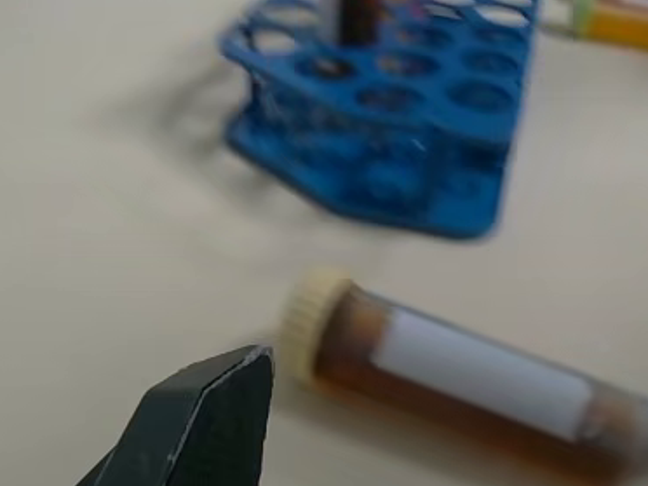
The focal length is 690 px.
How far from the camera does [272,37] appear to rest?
307 mm

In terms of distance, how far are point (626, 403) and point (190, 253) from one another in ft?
0.490

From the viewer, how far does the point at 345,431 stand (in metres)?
0.182

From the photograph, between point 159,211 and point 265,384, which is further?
point 159,211

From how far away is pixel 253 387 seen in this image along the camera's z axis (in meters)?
0.093

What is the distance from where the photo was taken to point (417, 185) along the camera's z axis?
270 millimetres

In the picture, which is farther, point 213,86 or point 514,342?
point 213,86

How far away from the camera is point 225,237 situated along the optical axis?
0.253 m

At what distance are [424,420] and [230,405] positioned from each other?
10.7cm

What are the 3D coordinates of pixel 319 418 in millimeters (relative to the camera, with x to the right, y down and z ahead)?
(-1, 48, 186)

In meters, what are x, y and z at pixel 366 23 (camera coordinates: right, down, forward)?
(0.018, -0.090, 0.292)

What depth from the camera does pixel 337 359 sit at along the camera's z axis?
0.600 ft

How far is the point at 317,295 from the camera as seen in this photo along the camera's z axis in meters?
0.192

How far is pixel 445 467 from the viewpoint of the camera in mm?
174

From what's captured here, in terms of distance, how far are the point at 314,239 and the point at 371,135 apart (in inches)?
1.71

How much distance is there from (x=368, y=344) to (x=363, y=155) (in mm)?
115

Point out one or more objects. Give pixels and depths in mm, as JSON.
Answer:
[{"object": "brown tube", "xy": [467, 387], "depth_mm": 172}]

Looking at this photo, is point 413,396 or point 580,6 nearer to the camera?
point 413,396
